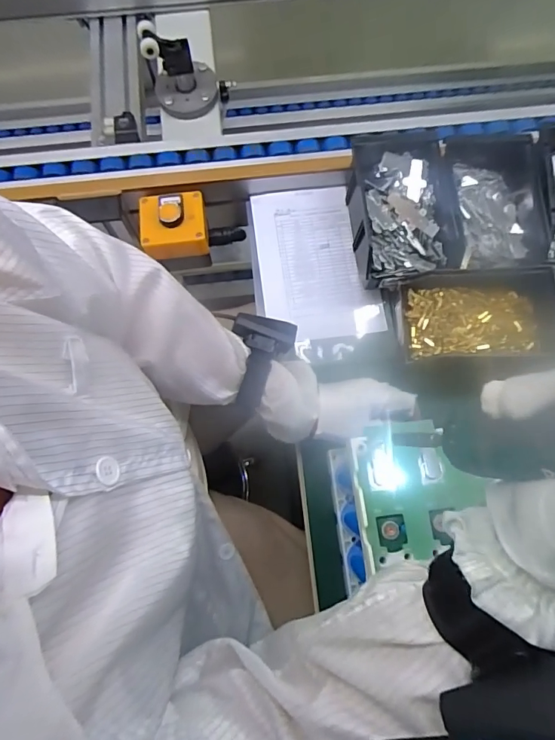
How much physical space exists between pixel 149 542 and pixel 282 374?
0.695 feet

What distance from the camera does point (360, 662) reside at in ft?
0.828

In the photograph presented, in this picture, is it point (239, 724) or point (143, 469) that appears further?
point (143, 469)

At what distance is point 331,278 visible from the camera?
552 mm

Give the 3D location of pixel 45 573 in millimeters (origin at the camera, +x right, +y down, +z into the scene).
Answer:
(-115, 101, 215)

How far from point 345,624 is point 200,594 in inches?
11.96

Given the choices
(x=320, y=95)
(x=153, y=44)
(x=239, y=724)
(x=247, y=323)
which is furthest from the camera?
(x=320, y=95)

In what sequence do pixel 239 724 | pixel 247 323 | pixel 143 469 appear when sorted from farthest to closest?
pixel 247 323
pixel 143 469
pixel 239 724

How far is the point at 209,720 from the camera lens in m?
0.266

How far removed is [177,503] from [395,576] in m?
0.172

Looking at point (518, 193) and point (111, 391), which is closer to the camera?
point (111, 391)

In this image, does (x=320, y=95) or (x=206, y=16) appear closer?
(x=206, y=16)

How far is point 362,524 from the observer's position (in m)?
0.337

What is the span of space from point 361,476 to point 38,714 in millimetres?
244

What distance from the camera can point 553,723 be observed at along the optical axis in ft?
0.593

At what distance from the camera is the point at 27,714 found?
0.173 meters

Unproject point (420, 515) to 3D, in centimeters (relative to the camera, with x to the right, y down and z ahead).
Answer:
(11.5, 11.7, 34.9)

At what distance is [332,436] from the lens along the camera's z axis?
0.460 m

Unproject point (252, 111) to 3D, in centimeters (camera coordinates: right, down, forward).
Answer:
(-6.0, -61.0, 102.2)

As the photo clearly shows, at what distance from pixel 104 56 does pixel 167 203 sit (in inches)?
21.20

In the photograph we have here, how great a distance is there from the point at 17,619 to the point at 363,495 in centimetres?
24.0

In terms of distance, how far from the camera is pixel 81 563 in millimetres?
272

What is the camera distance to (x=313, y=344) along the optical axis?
1.780 feet
